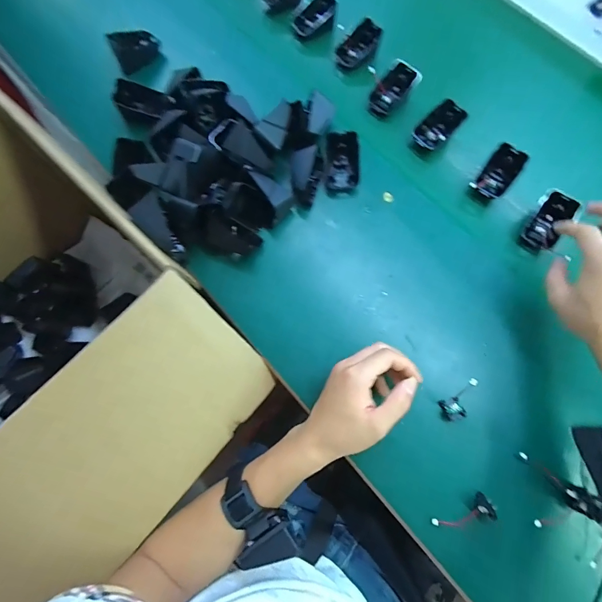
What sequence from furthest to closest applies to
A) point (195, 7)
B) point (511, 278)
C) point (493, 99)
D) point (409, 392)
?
point (493, 99), point (195, 7), point (511, 278), point (409, 392)

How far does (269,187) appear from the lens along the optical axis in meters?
0.419

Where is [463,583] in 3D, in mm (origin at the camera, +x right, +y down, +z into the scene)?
(169, 294, 363)

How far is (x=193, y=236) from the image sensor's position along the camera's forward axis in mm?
410

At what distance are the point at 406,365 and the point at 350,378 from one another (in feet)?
0.191

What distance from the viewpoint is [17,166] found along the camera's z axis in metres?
0.528

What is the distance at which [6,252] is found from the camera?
0.605 meters

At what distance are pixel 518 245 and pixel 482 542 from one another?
35.4 centimetres

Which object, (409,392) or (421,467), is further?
(421,467)

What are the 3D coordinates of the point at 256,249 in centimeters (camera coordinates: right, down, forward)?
(-5.6, -6.4, 43.9)

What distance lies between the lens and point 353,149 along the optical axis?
45.0 cm

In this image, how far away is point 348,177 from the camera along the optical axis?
467mm

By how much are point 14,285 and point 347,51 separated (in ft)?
2.206

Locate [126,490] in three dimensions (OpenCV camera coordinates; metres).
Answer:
(-0.174, 0.188, 0.348)

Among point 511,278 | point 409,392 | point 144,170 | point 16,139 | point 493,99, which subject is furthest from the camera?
point 493,99

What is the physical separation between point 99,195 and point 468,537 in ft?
1.736

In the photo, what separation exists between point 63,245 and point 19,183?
149mm

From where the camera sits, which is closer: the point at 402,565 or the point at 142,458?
the point at 142,458

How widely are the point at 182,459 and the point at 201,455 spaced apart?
20mm

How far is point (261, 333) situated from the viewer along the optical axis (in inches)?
16.71

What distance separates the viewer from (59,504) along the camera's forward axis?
0.317 meters

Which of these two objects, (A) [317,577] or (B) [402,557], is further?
(B) [402,557]

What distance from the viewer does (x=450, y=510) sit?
1.302ft
